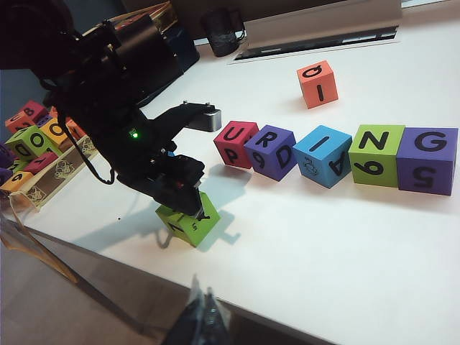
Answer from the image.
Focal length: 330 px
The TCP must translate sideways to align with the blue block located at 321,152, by 4 inches to the right.
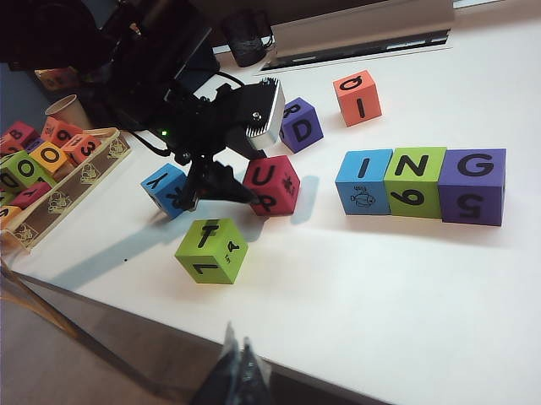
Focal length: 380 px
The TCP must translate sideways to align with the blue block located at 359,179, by 3 inches to the right.
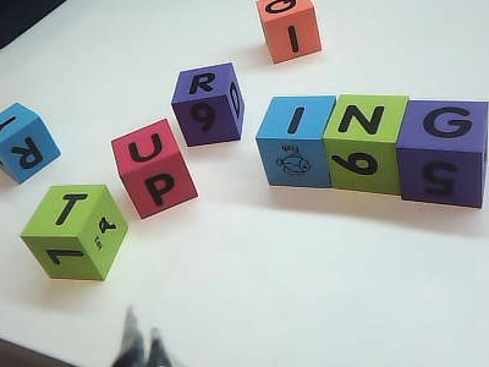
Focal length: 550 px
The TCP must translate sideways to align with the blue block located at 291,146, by 3 inches to the right.
